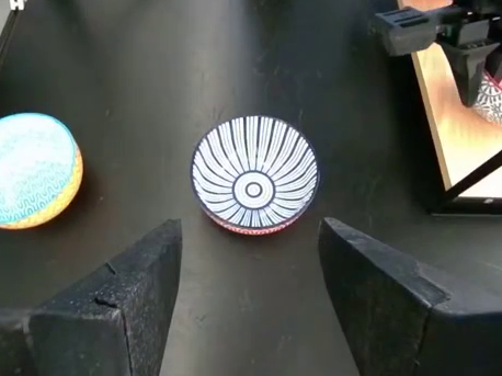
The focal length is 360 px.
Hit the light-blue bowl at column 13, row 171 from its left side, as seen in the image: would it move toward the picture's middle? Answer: yes
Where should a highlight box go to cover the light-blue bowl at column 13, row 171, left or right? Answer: left
